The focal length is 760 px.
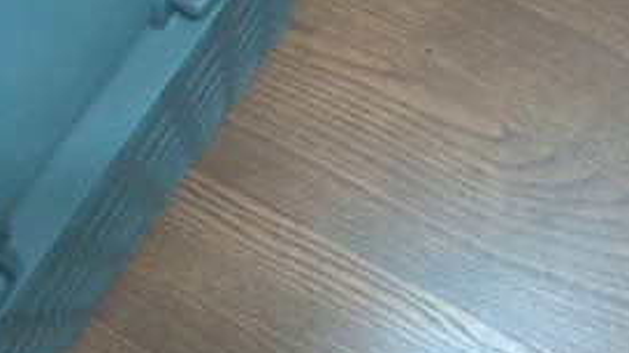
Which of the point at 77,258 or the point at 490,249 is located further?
the point at 490,249

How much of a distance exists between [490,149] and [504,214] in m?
0.045

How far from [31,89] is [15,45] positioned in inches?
1.29

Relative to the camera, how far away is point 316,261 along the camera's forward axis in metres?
0.488

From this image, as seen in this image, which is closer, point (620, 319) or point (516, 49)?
point (620, 319)

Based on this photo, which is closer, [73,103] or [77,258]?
[77,258]

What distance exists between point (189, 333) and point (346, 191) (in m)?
0.134

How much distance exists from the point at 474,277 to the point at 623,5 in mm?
224

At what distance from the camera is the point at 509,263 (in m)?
0.487

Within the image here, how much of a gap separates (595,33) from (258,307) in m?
0.299

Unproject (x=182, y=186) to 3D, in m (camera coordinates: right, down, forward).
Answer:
(-0.086, 0.006, 0.498)

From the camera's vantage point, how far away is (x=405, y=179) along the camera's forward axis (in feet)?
1.636

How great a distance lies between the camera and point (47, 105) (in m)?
0.495

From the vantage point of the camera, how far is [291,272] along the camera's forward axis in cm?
48.7

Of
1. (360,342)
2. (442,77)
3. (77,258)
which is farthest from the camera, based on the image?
(442,77)

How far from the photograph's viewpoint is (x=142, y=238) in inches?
19.29

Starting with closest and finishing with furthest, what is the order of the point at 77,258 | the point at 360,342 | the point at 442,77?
the point at 77,258, the point at 360,342, the point at 442,77

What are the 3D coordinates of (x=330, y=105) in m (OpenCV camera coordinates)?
(0.012, -0.048, 0.508)

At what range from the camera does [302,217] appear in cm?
49.4

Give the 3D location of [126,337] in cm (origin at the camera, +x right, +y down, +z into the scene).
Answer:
(-11.7, 10.0, 48.0)

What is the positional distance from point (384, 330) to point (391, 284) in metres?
0.029

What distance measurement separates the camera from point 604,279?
485mm

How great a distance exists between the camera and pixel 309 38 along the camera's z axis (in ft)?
1.700
